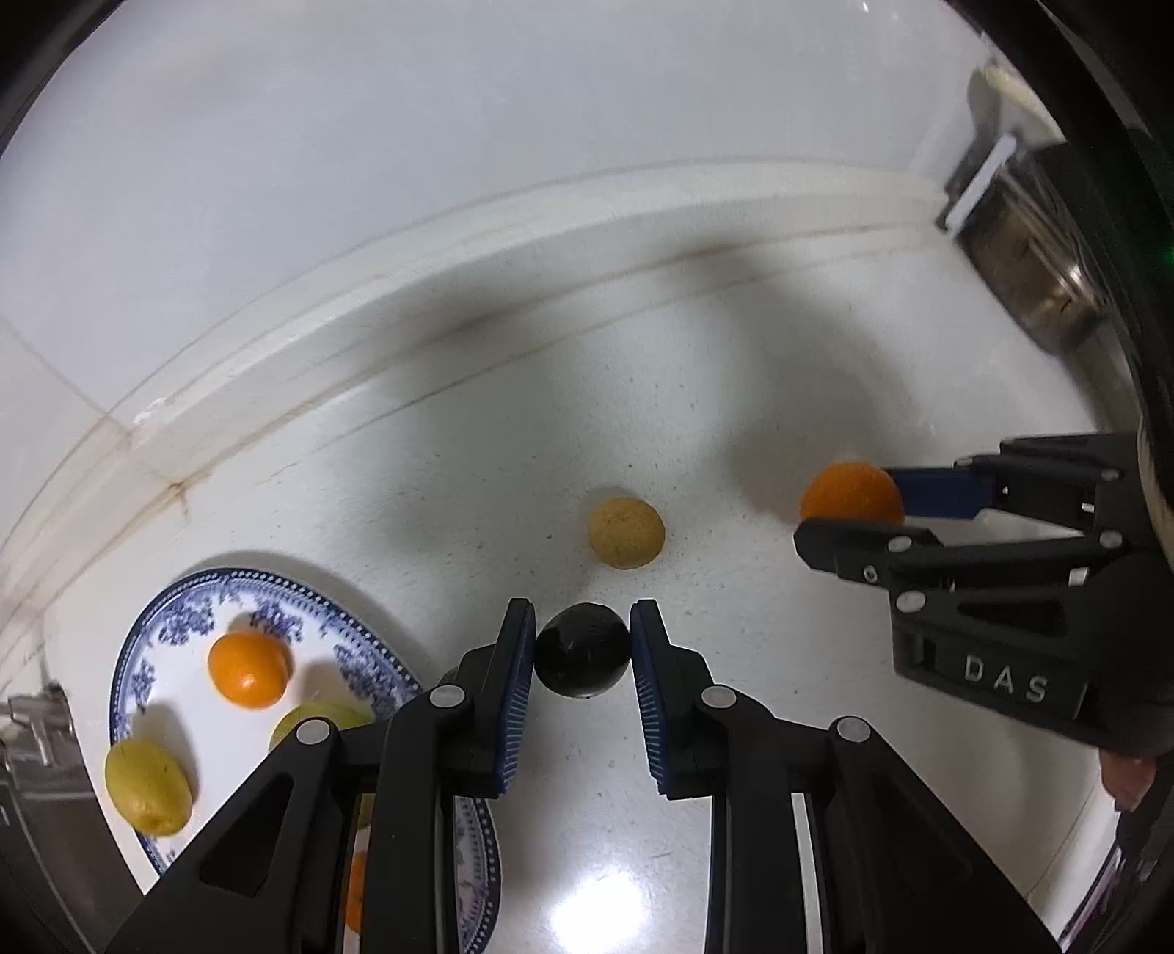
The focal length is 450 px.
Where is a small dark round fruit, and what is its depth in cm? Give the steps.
Location: (582, 650)
Edge pixels: (555, 616), (609, 688)
Size in the image = √((609 - 555)² + (688 - 616)²) = 90 px
Real size ≈ 2.5 cm
Distance from the camera = focal length × real size / size in the image = 450 × 2.5 / 90 = 12.5 cm
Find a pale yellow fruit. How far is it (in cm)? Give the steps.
Location: (626, 533)
Edge pixels: (588, 540), (664, 525)
Size in the image = √((664 - 588)² + (540 - 525)²) = 77 px
Real size ≈ 2.9 cm
Distance from the camera = focal length × real size / size in the image = 450 × 2.9 / 77 = 16.9 cm
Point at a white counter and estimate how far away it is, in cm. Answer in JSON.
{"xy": [734, 456], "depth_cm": 19.9}
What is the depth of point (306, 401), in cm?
19.0
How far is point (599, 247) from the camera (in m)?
0.206
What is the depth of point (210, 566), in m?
0.164
